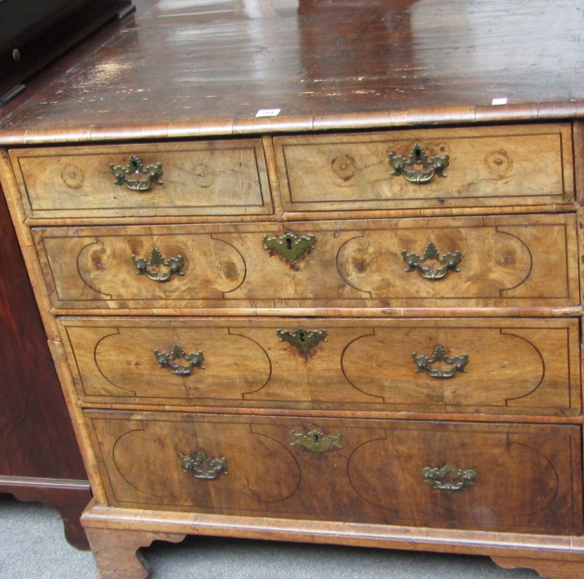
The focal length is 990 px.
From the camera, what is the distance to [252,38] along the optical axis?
2.04 meters

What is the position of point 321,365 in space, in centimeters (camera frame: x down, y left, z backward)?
(14, -5, -180)

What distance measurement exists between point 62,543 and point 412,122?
1.33m

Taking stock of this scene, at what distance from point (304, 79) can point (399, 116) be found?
0.29 m

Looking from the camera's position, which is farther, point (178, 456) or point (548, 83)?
point (178, 456)

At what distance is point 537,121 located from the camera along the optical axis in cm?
148

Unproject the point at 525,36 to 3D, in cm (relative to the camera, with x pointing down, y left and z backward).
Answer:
(-46, -42, -179)

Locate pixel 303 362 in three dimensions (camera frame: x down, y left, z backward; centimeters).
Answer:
(13, -2, -180)

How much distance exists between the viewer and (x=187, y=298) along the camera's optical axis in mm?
1786

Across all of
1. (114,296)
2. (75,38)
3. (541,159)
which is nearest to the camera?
(541,159)

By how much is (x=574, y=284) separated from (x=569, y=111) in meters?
0.29

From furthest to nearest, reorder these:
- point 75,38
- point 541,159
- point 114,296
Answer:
1. point 75,38
2. point 114,296
3. point 541,159

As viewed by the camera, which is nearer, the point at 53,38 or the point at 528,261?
the point at 528,261

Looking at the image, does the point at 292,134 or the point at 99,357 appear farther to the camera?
the point at 99,357

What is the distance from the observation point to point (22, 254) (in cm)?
187

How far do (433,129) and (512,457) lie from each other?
64cm

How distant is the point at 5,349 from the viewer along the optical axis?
2022 mm

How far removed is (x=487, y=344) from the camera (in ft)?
5.57

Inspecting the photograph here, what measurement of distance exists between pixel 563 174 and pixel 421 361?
0.42 metres

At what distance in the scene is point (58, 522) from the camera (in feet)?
7.65

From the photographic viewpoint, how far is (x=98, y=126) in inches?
64.9

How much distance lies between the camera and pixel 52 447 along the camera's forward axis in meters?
2.12

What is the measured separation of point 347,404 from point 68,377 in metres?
0.55
